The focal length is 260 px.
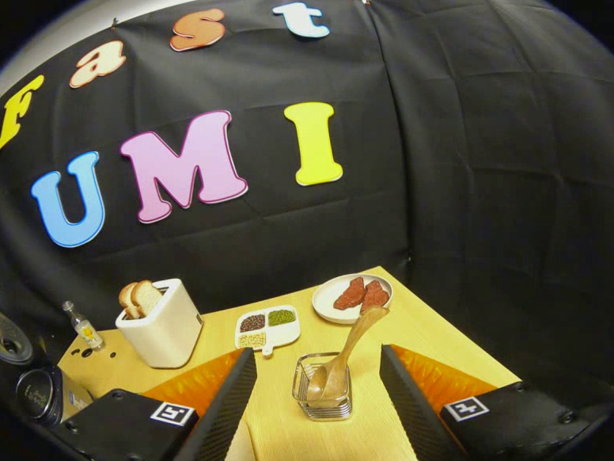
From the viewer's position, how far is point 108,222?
59.5 centimetres

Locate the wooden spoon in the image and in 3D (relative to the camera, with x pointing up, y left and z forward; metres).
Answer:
(357,335), at (-0.154, -0.064, 0.299)

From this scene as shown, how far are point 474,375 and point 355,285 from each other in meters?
0.411

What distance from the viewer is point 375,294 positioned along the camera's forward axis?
1.921 ft

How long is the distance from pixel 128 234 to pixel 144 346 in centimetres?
39.5

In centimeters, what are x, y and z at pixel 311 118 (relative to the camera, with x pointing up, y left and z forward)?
(43.3, -1.2, 79.0)

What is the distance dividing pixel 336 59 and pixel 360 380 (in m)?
1.152

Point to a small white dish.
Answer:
(240,455)

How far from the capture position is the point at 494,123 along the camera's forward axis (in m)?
0.586

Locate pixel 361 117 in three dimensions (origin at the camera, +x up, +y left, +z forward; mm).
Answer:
(494, -207, 875)

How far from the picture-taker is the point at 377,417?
0.266 m

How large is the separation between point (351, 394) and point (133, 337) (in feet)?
1.474

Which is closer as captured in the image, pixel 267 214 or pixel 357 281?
pixel 357 281

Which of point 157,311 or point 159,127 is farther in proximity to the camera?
point 159,127

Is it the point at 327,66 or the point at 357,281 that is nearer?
the point at 357,281

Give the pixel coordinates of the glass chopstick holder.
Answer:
(322, 396)

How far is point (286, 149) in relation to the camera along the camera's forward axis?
778 millimetres

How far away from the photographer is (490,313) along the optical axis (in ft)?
2.262

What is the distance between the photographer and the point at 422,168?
88.4 cm

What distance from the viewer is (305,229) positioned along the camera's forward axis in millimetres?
854
